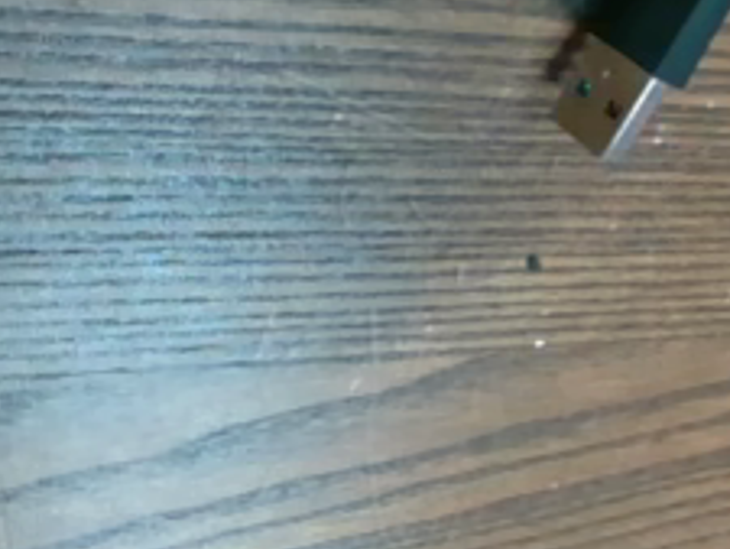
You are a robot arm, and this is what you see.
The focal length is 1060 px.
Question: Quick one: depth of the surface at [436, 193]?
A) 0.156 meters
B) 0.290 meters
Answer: A)

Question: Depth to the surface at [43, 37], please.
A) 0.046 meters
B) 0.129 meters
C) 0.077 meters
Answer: B)

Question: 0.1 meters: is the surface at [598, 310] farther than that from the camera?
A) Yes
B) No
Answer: A)

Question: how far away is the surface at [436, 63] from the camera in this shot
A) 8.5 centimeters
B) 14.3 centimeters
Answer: B)

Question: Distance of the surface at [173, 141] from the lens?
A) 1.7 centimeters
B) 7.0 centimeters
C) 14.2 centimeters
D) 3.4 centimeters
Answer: C)

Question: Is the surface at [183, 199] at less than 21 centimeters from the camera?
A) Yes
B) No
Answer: A)

